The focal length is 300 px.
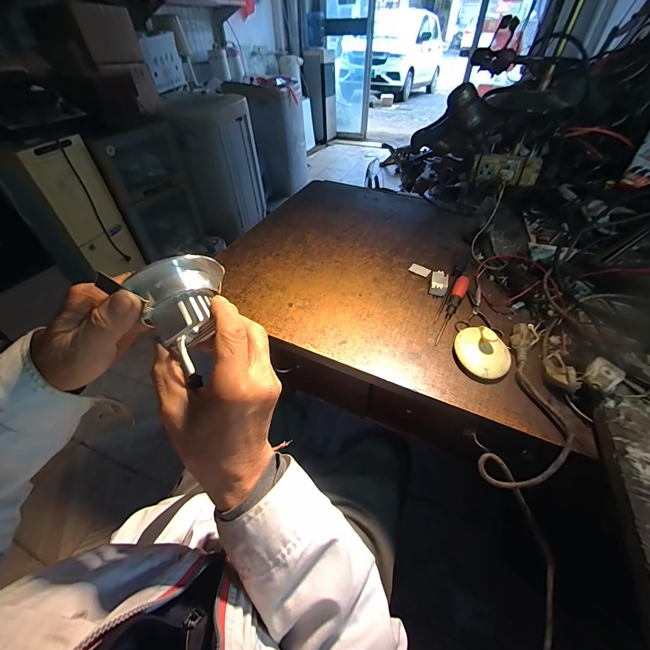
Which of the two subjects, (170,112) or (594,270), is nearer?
(594,270)

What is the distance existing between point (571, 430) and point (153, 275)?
1.622ft

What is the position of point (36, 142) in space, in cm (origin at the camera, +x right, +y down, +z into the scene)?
(-110.5, -69.8, 115.2)

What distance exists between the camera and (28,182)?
1.167m

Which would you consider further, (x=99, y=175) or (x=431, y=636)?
(x=99, y=175)

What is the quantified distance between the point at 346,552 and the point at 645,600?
0.264 m

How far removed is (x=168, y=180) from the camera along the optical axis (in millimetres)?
1731

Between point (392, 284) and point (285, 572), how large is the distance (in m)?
0.467

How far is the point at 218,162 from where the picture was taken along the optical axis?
1850mm

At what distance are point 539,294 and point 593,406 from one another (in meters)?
0.251

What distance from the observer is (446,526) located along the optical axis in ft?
3.249

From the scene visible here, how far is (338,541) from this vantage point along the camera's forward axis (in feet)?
0.851

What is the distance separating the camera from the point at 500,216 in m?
0.704

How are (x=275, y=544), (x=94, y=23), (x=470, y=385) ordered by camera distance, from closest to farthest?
(x=275, y=544) → (x=470, y=385) → (x=94, y=23)

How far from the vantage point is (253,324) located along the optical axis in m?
0.255

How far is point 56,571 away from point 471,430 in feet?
1.799

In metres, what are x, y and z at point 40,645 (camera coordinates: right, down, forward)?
(-0.187, 0.211, 0.198)

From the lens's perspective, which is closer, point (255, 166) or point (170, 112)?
point (170, 112)

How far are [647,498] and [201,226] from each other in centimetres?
226.0

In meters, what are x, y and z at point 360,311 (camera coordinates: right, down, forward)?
(0.062, -0.024, 0.522)

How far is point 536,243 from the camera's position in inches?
24.26

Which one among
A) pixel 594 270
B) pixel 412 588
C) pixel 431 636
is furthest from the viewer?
pixel 412 588

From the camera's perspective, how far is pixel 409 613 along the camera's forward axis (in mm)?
1005
